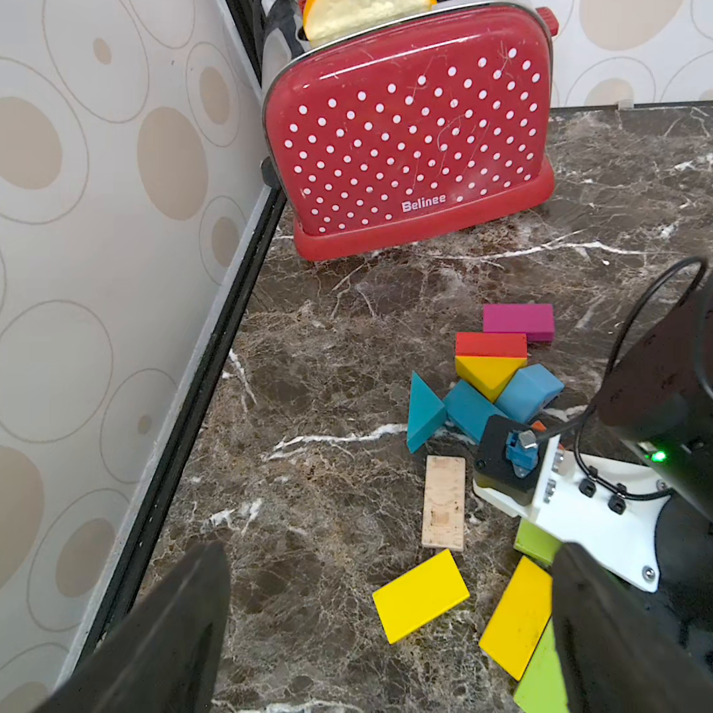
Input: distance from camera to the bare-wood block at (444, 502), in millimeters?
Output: approximately 326 millimeters
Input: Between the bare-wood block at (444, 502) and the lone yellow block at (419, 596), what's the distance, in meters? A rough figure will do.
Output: approximately 0.06 meters
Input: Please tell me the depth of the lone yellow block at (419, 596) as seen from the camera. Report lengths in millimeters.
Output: approximately 298 millimeters
